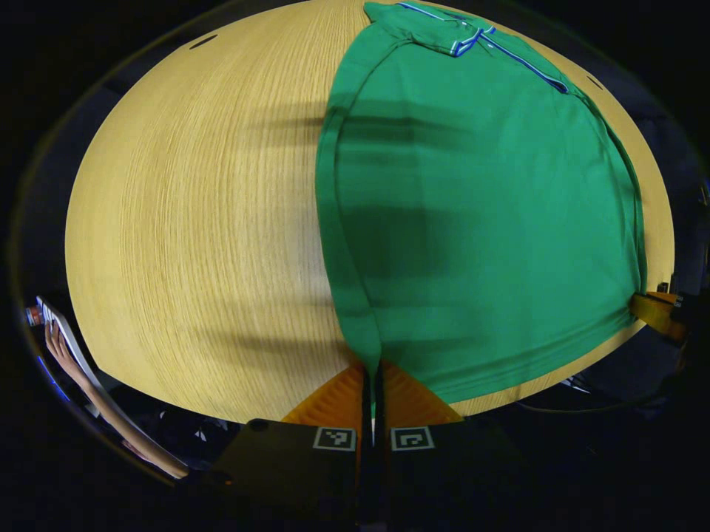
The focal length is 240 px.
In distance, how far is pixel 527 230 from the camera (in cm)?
13.5

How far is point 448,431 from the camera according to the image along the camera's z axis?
0.189ft

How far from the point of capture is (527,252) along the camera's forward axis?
13.7 cm

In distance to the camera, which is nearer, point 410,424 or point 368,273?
point 410,424

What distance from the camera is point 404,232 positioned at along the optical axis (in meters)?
0.133

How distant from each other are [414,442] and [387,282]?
0.327 ft

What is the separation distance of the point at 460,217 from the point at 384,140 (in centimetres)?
7.1

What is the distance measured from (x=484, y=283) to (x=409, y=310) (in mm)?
55

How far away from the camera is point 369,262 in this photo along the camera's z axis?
0.447 feet

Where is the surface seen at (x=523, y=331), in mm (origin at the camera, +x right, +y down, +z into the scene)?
(133, 60, 147)

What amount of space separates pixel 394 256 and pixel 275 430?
11.6cm

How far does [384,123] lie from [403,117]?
1.4 cm

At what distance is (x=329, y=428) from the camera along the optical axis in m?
0.065

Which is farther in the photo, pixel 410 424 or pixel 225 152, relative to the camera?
pixel 225 152

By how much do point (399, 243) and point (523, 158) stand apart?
12.6 cm

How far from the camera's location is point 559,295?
0.142 m

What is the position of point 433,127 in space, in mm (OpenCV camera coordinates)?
(47, -101, 121)

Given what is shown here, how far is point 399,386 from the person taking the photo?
10.8cm

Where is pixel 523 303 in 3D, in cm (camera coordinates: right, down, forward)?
(12.6, 3.2, 14.4)

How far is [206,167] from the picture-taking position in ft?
0.409
